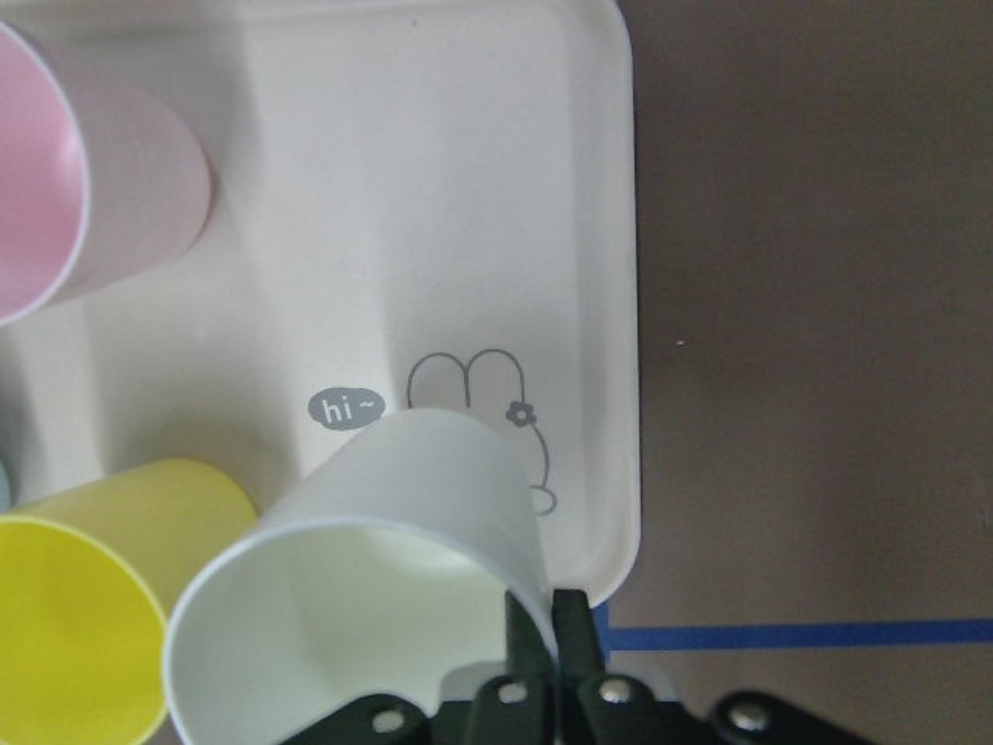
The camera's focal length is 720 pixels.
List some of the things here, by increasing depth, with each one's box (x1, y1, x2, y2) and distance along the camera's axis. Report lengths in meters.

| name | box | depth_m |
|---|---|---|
| pink cup | [0, 23, 209, 326] | 0.170 |
| yellow cup | [0, 459, 256, 745] | 0.240 |
| white tray | [0, 0, 639, 602] | 0.242 |
| blue tape | [604, 618, 993, 652] | 0.265 |

